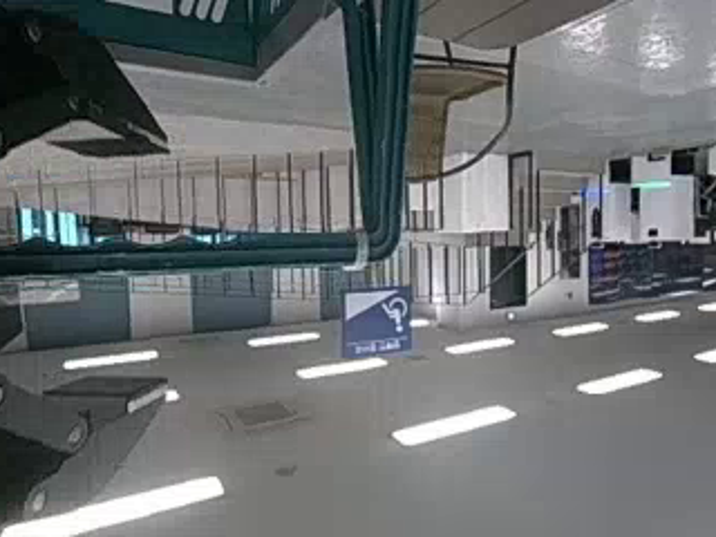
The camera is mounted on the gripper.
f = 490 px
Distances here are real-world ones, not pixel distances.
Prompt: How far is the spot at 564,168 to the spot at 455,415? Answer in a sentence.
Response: The segment joining the spot at 564,168 and the spot at 455,415 has a length of 3.53 meters.

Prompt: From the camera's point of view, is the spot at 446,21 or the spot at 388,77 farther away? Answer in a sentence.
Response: Of the pair the spot at 388,77 and the spot at 446,21, the one farther out is the spot at 446,21.

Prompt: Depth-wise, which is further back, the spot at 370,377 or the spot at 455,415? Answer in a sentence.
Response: Ranking the spot at 370,377 and the spot at 455,415 by depth, the farther comes out as the spot at 370,377.

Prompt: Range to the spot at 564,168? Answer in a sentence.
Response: From where the picture was taken, the spot at 564,168 is about 6.05 meters away.

